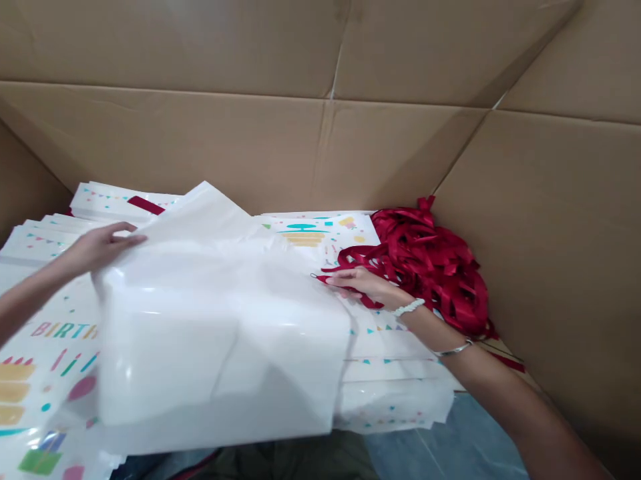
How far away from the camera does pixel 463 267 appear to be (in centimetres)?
54.2

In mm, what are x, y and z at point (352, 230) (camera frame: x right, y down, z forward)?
(96, -39, 668)

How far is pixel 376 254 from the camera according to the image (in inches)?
22.86

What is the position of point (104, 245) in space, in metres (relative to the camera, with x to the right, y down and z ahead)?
(-0.307, 0.010, 0.265)

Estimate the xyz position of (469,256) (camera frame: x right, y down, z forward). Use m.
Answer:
(0.336, 0.051, 0.520)

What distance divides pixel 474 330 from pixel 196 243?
0.58 m

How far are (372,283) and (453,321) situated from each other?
0.21 m

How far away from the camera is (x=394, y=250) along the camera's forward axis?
1.853ft

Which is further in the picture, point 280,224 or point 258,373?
point 280,224

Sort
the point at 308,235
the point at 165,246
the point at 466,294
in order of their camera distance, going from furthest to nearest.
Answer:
1. the point at 308,235
2. the point at 466,294
3. the point at 165,246

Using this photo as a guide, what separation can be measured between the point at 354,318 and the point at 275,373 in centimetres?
17.8

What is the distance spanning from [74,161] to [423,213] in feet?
3.12

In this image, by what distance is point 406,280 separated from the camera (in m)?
0.51

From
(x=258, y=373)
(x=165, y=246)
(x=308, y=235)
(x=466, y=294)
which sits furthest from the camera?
(x=308, y=235)

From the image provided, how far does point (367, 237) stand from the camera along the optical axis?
625 millimetres

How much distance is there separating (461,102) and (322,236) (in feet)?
1.65

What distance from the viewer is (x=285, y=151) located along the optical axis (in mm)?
534

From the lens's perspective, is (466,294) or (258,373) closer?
(258,373)

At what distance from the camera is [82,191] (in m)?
0.50

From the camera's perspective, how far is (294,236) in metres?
0.63

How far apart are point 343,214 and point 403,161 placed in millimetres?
254

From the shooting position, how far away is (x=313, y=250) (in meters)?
0.59
